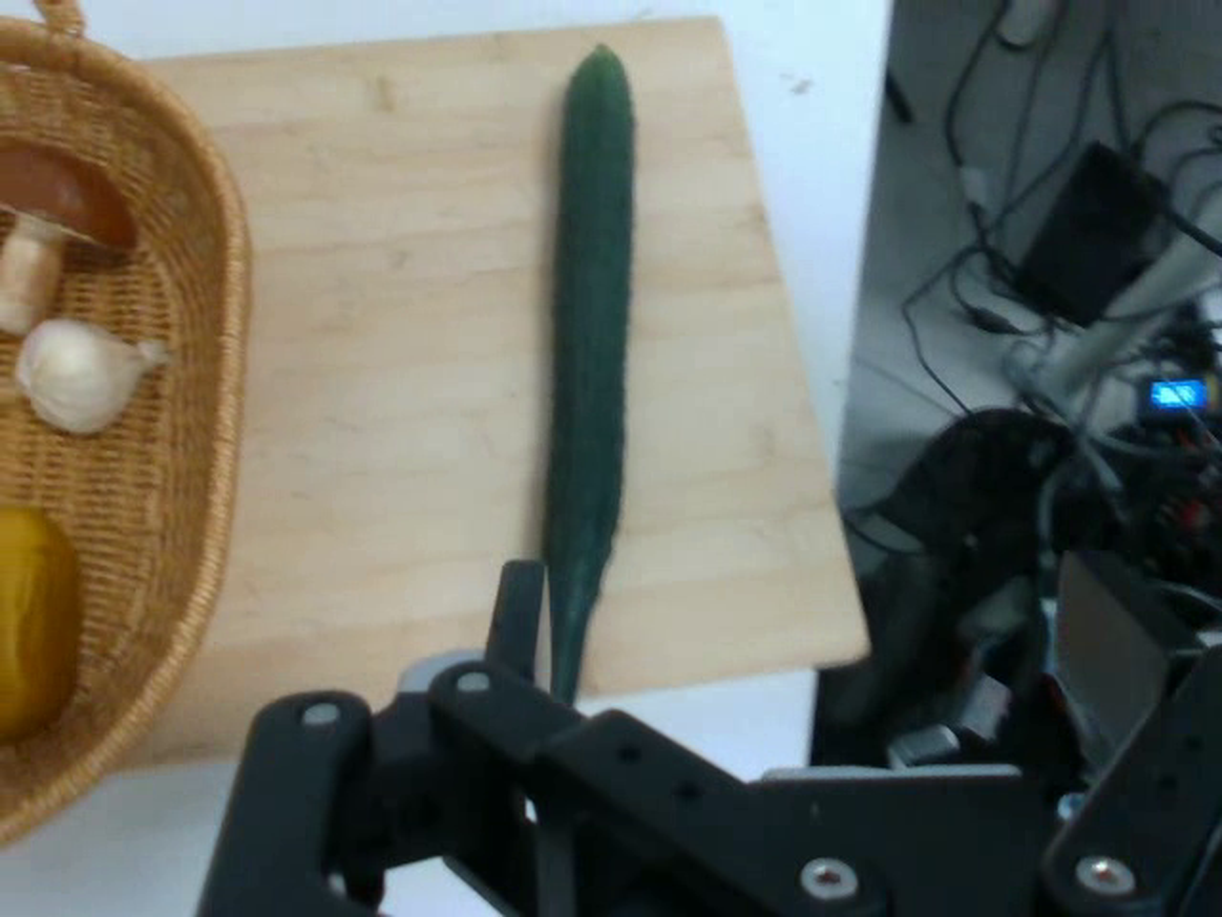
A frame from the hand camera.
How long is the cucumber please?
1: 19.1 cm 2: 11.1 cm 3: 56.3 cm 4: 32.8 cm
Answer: 4: 32.8 cm
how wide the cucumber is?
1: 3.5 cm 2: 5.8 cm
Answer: 1: 3.5 cm
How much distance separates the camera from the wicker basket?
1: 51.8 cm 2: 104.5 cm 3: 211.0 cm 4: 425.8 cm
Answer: 1: 51.8 cm
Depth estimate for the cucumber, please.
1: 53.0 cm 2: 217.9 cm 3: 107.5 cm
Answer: 1: 53.0 cm
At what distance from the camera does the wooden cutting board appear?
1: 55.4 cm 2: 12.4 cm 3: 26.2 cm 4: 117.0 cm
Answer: 1: 55.4 cm
